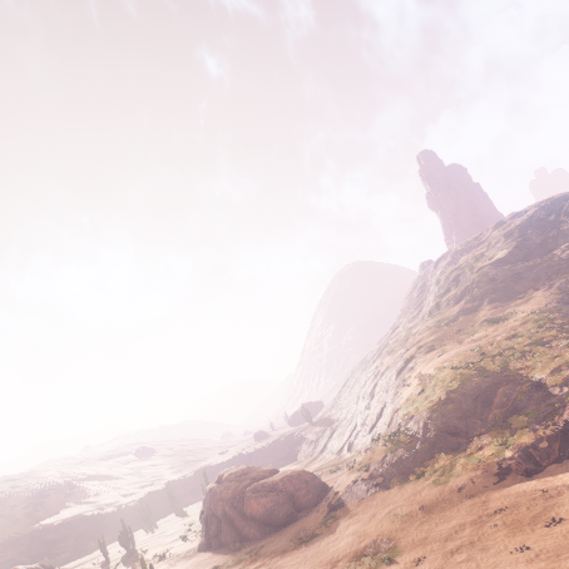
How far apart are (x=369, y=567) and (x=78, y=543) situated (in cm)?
5782

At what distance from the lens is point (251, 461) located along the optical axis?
70.2m

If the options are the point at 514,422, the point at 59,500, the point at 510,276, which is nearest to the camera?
the point at 514,422

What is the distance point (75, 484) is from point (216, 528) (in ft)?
198

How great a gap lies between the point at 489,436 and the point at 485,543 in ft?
31.0

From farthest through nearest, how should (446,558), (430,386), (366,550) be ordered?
(430,386), (366,550), (446,558)

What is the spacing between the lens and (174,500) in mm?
59272

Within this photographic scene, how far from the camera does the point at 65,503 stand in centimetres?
6620

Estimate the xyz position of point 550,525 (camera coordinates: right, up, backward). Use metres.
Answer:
(10.04, -9.17, -14.49)

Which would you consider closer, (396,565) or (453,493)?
(396,565)

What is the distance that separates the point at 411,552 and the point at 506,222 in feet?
222

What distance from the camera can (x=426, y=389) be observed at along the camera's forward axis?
1236 inches

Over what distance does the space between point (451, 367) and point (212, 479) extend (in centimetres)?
5404

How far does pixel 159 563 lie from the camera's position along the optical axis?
101 feet

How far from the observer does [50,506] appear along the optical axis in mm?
64971

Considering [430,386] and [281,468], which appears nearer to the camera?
[430,386]

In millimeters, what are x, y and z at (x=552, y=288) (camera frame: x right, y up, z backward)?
(28991, -811, -44254)

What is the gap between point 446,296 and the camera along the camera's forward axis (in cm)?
5855

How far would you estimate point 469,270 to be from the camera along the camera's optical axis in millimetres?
60017

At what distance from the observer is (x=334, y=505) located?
82.4ft

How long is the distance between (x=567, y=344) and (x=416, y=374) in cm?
1237

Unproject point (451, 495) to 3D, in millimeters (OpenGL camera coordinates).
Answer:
(8533, -10886, -19664)

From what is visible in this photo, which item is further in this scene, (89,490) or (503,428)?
(89,490)
